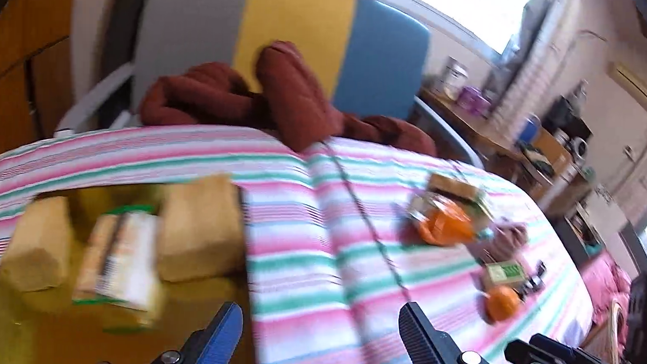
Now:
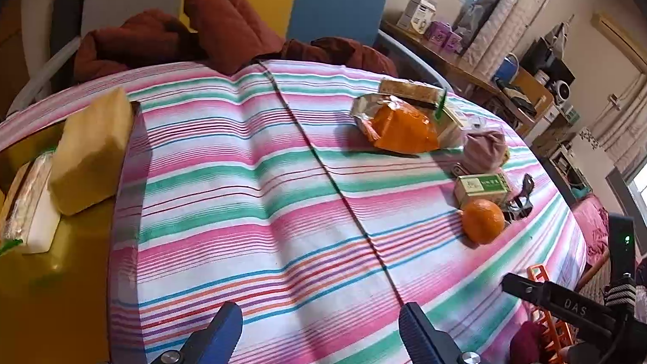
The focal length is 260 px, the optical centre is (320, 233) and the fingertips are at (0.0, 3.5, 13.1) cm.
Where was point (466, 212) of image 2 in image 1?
[490, 297]
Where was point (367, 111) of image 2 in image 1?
[422, 212]
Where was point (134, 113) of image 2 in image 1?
[240, 201]
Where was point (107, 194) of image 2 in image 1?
[217, 270]
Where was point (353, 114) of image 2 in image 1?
[409, 211]
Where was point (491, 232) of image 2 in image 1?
[508, 312]
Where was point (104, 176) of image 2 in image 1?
[218, 258]
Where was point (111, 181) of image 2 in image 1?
[223, 261]
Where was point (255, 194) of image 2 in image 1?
[338, 282]
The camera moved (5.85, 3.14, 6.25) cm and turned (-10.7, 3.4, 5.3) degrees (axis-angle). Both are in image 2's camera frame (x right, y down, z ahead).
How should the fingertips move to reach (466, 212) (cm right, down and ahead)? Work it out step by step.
Same point in image 1: (490, 297)
Lens distortion: too large to triangulate
Depth by eye ≈ 24.3 cm
Right of the camera ≈ 15.4 cm
Down from the camera ≈ -2.2 cm
From the fingertips = (right, down, depth) - fingertips = (15.4, -2.2, 24.3) - (0.0, 3.5, 13.1) = (15.4, -5.7, 11.2) cm
Is that point where the fingertips would close? no
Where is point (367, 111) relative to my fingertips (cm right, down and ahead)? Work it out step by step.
Same point in image 1: (422, 212)
Lens distortion: too large to triangulate
Depth by eye ≈ 26.1 cm
Right of the camera ≈ 5.2 cm
Down from the camera ≈ -13.5 cm
From the fingertips = (right, down, depth) - fingertips = (5.2, -13.5, 26.1) - (0.0, 3.5, 13.1) = (5.2, -17.0, 13.0) cm
Is that point where the fingertips would close? no
